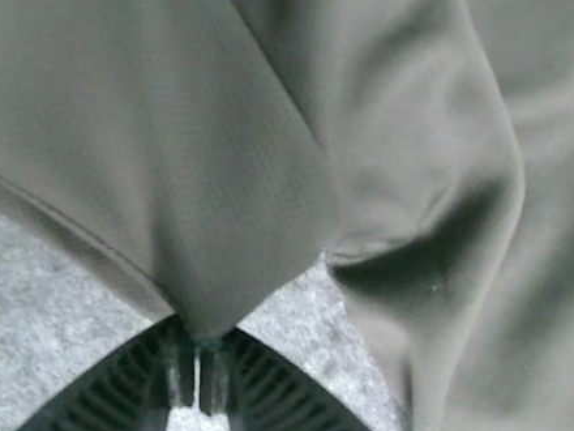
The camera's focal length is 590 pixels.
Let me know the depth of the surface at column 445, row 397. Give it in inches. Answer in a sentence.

From the viewpoint of this photo, the surface at column 445, row 397 is 6.4 inches away.

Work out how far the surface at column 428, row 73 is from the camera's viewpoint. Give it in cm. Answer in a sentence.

The distance from the camera to the surface at column 428, row 73 is 15.6 centimeters.

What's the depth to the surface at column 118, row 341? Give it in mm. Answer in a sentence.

The surface at column 118, row 341 appears at a camera distance of 169 millimeters.

